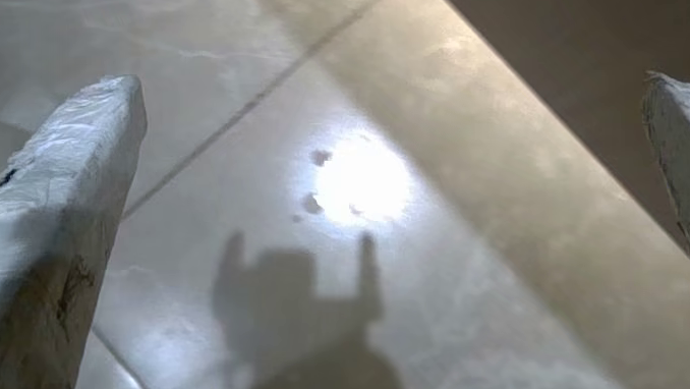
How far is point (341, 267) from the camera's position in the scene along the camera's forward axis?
62.9 cm

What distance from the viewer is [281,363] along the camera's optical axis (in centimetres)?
62.2

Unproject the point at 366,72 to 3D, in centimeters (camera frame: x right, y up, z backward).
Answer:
(2.2, 11.9, -64.0)

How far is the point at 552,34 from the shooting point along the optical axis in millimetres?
361

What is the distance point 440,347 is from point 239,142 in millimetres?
269

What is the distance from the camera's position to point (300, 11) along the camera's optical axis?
0.641 metres

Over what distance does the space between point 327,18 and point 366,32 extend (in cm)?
4.1

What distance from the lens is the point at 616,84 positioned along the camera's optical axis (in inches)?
13.75

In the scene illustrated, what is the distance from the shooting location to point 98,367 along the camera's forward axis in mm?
617

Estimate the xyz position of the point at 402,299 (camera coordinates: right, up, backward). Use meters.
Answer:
(0.055, -0.098, -0.628)

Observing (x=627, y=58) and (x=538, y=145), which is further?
(x=538, y=145)

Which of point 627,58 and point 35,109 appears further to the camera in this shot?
point 35,109

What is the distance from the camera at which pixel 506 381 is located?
2.052ft

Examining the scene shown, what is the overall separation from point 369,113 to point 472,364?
253 millimetres

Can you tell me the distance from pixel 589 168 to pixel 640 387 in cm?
20.8

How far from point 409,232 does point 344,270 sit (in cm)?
7.1

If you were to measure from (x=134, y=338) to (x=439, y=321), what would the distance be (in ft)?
0.925

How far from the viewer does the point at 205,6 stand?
0.639 metres

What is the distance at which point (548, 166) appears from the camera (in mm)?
640

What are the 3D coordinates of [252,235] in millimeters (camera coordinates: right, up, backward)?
(-86, -38, -629)
